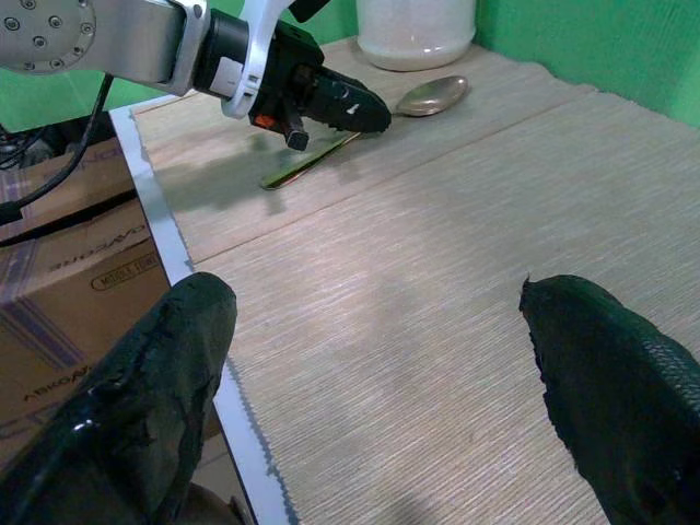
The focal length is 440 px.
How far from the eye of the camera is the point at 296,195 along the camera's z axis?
0.30 metres

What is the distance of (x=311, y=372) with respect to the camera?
20.1 cm

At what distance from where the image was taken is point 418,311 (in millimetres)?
217

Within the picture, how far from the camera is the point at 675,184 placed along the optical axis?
252 millimetres

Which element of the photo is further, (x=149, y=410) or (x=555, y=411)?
(x=555, y=411)

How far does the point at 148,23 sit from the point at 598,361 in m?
0.25

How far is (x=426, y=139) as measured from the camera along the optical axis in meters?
0.32

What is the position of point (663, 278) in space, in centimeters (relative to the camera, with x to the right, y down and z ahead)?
(15.0, 0.9, 21.0)

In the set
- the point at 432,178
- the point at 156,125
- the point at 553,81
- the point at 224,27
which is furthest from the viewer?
the point at 156,125

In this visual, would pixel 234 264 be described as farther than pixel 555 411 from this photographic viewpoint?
Yes

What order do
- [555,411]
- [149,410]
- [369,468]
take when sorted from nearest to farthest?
[149,410] → [555,411] → [369,468]

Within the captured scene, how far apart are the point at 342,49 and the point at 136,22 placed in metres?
0.27

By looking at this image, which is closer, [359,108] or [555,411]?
[555,411]

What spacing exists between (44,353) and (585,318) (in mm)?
704

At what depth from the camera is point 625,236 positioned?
231 millimetres

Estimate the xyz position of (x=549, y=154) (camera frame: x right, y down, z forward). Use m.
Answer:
(0.131, -0.068, 0.288)

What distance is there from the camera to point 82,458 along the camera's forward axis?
0.05m

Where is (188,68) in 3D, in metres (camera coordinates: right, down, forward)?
(-0.090, -0.106, 0.244)

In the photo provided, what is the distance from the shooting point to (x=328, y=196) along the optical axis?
0.961 ft

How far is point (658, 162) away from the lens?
10.51 inches

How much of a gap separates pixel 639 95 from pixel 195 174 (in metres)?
0.33

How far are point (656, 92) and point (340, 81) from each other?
21.4cm

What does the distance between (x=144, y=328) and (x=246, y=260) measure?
7.61 inches
